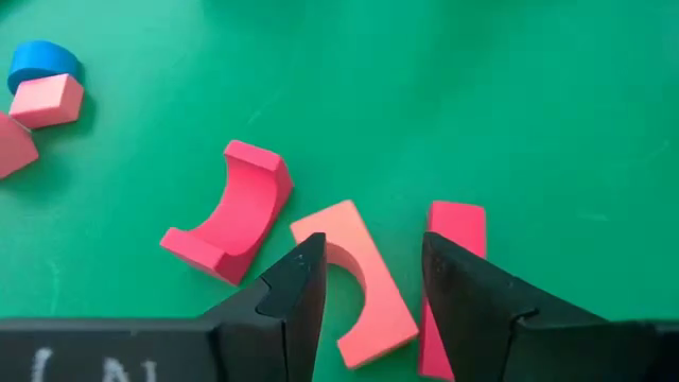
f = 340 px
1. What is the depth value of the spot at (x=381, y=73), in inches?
8.9 inches
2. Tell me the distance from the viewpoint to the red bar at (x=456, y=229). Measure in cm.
15.2 centimeters
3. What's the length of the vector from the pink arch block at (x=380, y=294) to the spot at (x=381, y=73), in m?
0.151 meters
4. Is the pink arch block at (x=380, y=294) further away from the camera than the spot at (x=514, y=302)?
yes
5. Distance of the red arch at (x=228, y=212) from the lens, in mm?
171 millimeters
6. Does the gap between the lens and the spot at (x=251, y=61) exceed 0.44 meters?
no
